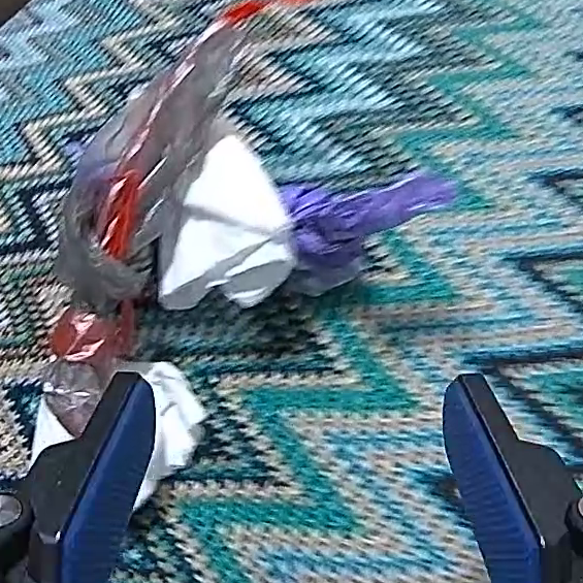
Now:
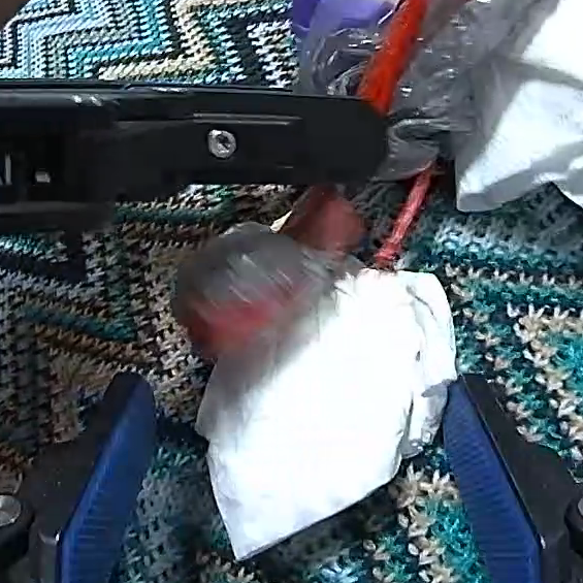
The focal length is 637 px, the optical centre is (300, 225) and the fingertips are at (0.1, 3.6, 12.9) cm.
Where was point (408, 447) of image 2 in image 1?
[164, 470]
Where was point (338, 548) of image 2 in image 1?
[127, 537]
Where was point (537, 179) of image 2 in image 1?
[207, 285]
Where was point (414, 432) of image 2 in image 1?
[171, 460]
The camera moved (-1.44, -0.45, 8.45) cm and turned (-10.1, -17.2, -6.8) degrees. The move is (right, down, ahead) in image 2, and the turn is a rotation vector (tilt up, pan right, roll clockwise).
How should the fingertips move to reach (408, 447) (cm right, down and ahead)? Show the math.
In image 1: (164, 470)
Lens distortion: too large to triangulate
Depth ≈ 11.7 cm
Right of the camera ≈ 2.1 cm
Down from the camera ≈ 4.3 cm
Offset = (right, down, depth) - fingertips = (2.1, 4.3, 11.7) - (0.1, 3.6, 12.9) = (2.0, 0.7, -1.2) cm
Between the fingers? yes
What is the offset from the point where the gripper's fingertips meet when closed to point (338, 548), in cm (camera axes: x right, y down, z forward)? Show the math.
In image 1: (127, 537)
Lens distortion: too large to triangulate
Depth ≈ 11.6 cm
Right of the camera ≈ 0.8 cm
Down from the camera ≈ 6.5 cm
Offset = (right, down, depth) - fingertips = (0.8, 6.5, 11.6) - (0.1, 3.6, 12.9) = (0.7, 2.9, -1.3) cm
Between the fingers? no
